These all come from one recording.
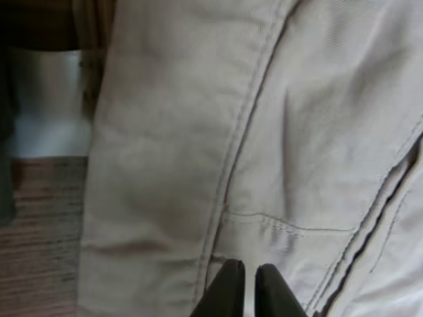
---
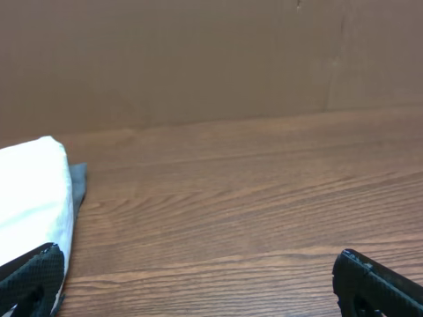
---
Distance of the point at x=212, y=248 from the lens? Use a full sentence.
The z-distance from the camera to the point at x=212, y=248 is 317mm.
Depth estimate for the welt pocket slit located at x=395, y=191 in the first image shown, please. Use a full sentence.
The distance from the camera to the welt pocket slit located at x=395, y=191 in the first image shown is 119mm.
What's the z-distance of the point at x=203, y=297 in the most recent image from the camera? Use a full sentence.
The estimated depth of the point at x=203, y=297 in the most recent image from the camera is 264mm.
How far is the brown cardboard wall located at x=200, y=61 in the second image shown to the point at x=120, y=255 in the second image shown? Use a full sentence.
The vector from the brown cardboard wall located at x=200, y=61 in the second image shown to the point at x=120, y=255 in the second image shown has a length of 389mm.
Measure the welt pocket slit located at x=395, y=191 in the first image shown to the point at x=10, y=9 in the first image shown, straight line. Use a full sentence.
The distance from the welt pocket slit located at x=395, y=191 in the first image shown to the point at x=10, y=9 in the first image shown is 135mm.
